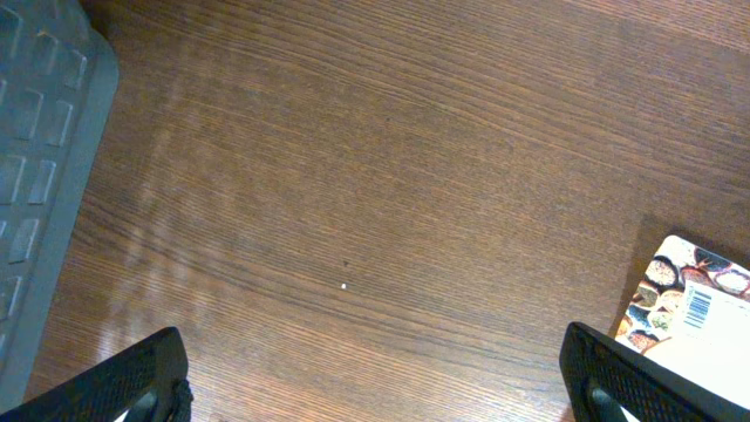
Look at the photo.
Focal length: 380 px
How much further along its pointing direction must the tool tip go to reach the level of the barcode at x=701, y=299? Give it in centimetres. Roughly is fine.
About 14 cm
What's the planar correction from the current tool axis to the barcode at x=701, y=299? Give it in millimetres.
Right 227 mm, then down 98 mm
